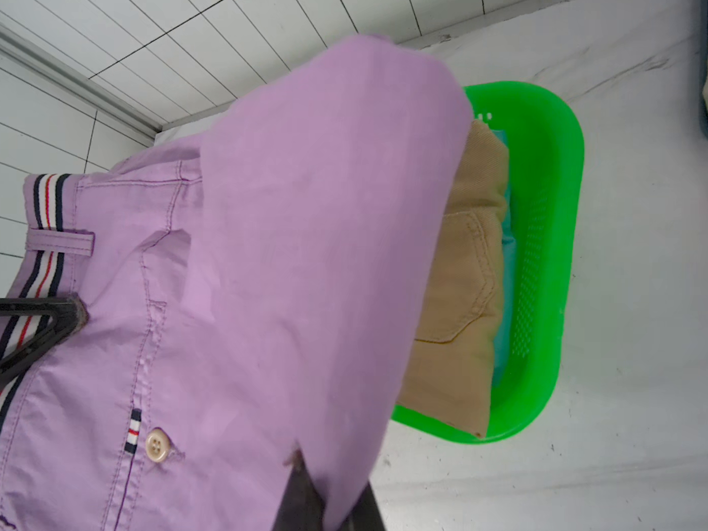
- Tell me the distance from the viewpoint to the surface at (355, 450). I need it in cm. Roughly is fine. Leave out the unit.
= 8
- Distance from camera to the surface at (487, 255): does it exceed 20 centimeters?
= yes
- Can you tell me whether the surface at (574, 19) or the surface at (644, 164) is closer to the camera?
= surface at (644, 164)
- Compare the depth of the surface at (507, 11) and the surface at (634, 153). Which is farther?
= surface at (507, 11)
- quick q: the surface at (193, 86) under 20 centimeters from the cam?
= no
